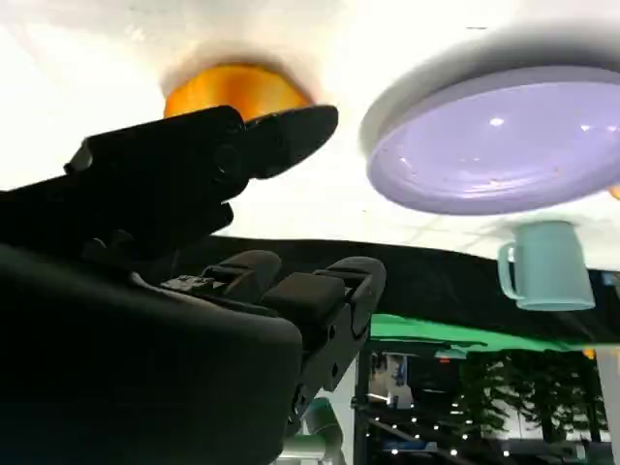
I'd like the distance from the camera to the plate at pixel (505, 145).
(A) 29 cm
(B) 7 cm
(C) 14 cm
A
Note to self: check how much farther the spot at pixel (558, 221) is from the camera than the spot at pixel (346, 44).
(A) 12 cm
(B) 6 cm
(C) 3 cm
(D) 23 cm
D
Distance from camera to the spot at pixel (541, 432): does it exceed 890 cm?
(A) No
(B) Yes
A
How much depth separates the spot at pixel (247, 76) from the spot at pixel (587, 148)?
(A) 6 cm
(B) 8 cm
A
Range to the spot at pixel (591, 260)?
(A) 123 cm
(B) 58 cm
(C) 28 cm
B
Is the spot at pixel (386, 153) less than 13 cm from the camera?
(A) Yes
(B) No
B
